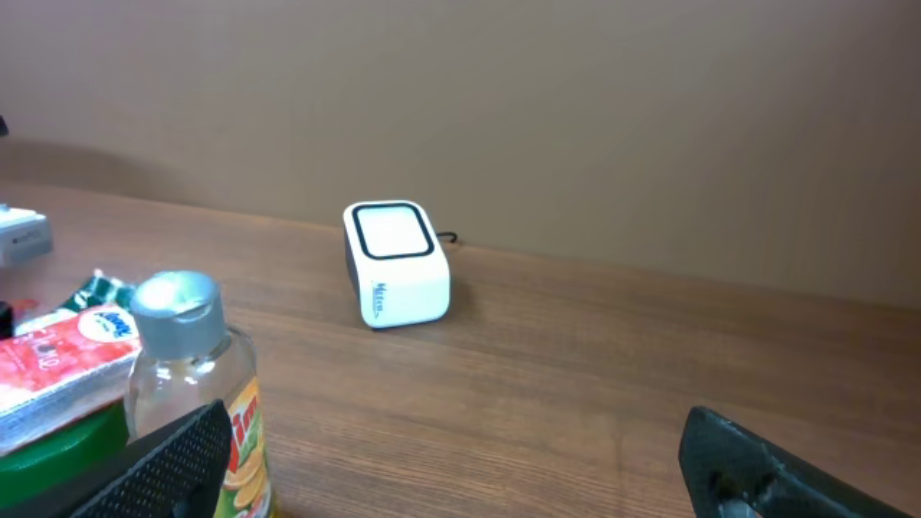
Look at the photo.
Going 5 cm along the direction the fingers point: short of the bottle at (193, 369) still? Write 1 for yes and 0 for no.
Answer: 1
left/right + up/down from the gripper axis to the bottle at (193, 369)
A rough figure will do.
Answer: 0.10 m to the left; 0.05 m down.
